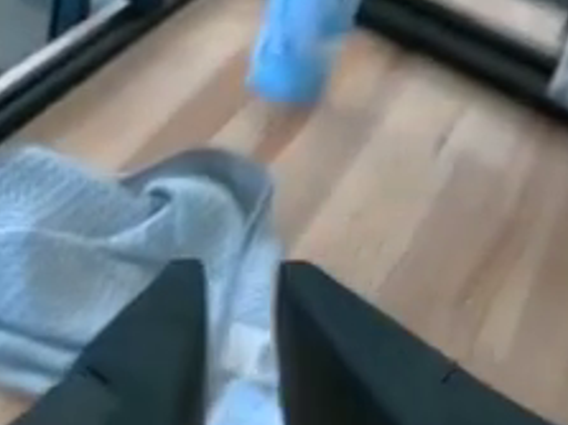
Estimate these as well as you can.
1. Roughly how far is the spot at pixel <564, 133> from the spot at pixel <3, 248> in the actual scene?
~0.469 m
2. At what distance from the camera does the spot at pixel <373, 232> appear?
~0.543 m
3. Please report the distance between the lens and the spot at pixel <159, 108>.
~0.568 m
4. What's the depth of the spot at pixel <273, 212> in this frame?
~0.530 m
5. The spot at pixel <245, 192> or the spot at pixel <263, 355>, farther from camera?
the spot at pixel <245, 192>
